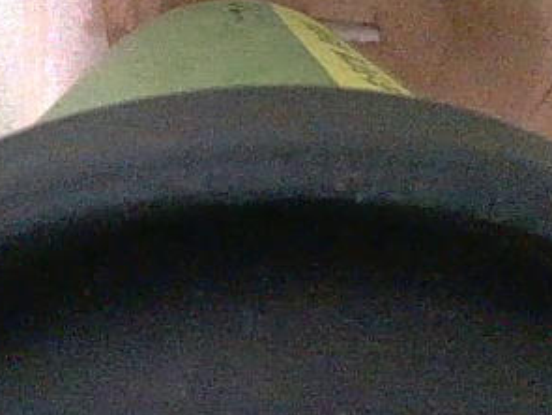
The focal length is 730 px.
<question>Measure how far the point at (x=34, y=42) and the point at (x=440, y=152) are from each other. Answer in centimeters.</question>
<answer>The distance is about 16.2 centimeters.</answer>
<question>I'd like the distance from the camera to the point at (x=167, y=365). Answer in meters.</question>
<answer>That's 0.052 meters.</answer>
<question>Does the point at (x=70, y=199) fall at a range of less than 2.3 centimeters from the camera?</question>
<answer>No</answer>
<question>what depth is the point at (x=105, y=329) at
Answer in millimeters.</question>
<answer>Roughly 55 millimeters.</answer>
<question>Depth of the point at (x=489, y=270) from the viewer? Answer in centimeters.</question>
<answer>Close to 6.3 centimeters.</answer>
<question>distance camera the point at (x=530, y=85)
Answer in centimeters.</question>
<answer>19.4 centimeters from the camera.</answer>
